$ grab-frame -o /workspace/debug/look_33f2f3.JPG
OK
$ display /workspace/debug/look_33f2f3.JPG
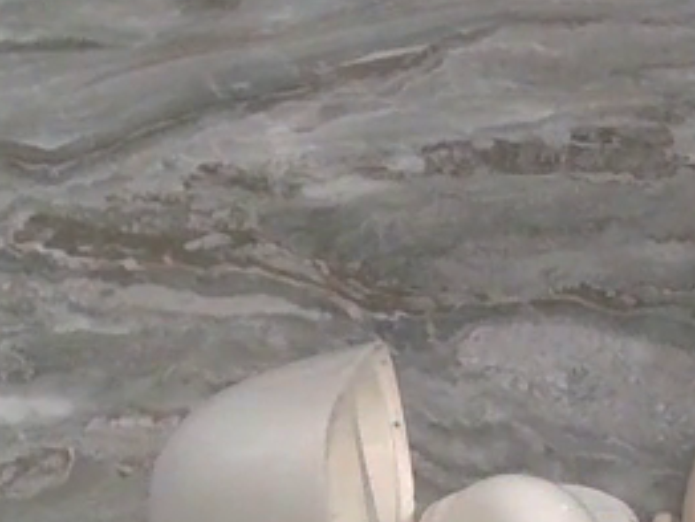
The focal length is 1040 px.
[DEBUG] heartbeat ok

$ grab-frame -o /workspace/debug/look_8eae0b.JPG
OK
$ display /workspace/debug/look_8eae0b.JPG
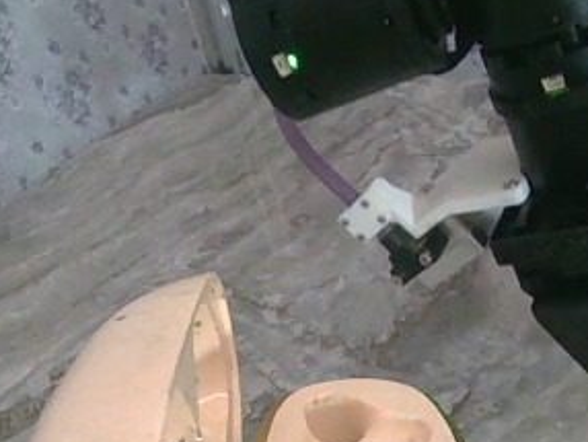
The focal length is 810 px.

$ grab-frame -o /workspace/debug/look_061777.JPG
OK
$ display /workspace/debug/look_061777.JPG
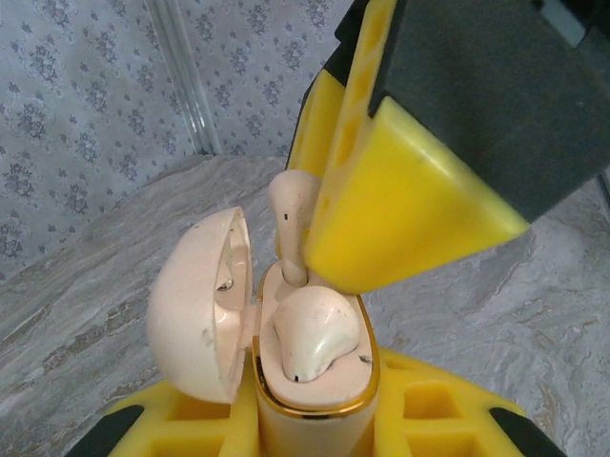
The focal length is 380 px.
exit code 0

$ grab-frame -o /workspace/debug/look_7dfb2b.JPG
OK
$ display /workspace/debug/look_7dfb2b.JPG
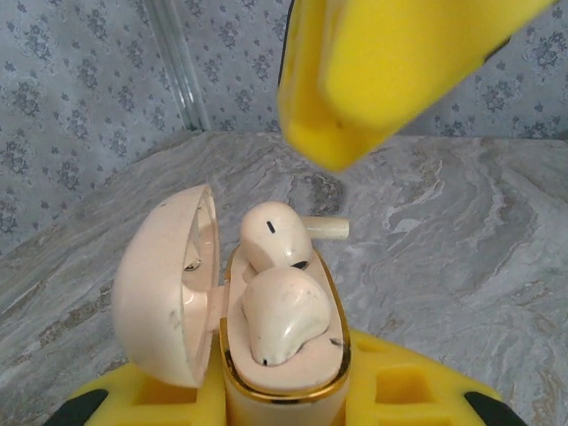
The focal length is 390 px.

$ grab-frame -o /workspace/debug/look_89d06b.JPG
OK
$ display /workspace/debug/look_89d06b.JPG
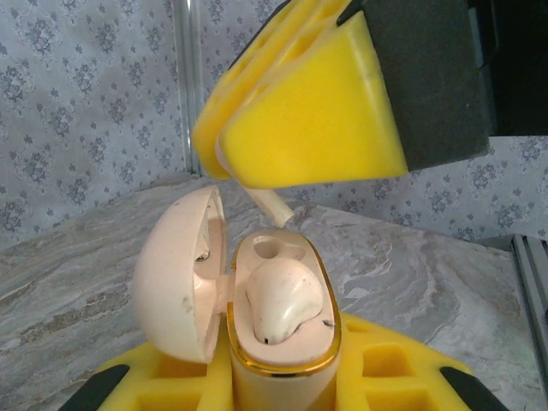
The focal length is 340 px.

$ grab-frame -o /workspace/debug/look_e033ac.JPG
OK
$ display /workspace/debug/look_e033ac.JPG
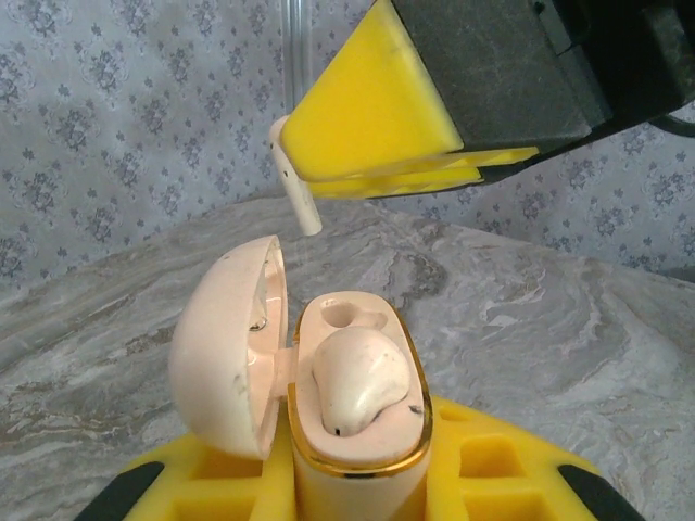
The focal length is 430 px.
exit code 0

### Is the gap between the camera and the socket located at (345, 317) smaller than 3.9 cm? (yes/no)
no

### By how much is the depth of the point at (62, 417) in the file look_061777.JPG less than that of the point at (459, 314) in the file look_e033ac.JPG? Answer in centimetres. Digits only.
17.8

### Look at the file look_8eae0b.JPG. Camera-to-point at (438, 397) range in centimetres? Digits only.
36.8

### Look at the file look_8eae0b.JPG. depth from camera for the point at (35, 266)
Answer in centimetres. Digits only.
57.3

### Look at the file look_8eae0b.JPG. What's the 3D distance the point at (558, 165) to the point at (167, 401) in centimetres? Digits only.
23.3

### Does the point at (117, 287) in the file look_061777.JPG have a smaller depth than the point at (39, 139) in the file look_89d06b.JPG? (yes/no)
yes

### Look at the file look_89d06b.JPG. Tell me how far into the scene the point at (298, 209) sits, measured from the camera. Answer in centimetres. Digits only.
66.8

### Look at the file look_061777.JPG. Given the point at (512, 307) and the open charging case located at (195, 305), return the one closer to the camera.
open charging case located at (195, 305)

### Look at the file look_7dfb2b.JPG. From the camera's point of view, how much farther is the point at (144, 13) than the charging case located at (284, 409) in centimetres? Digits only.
66.9

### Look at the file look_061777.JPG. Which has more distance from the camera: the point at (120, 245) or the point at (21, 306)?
point at (120, 245)

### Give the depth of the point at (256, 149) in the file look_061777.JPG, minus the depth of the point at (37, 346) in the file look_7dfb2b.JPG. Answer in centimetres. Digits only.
45.1

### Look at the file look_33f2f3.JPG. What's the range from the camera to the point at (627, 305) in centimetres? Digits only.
37.1

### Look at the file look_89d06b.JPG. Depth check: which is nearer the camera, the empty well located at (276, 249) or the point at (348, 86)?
point at (348, 86)

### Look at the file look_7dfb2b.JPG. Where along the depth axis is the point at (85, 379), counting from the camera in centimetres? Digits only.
33.1

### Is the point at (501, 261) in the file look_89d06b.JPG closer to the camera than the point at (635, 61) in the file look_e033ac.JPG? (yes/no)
no

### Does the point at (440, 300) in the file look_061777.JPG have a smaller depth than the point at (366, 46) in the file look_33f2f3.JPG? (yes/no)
yes

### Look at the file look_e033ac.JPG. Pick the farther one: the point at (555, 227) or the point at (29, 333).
point at (555, 227)

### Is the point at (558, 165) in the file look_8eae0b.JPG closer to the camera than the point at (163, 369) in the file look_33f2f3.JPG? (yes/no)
yes

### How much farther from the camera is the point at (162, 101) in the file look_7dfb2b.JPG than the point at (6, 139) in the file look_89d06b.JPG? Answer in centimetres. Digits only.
28.8

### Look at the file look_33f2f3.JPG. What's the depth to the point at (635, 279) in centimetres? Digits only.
38.3

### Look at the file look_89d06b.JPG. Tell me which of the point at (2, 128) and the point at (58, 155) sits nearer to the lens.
point at (2, 128)

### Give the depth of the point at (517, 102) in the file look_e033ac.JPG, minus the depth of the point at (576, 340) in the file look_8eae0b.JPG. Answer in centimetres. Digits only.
-20.0

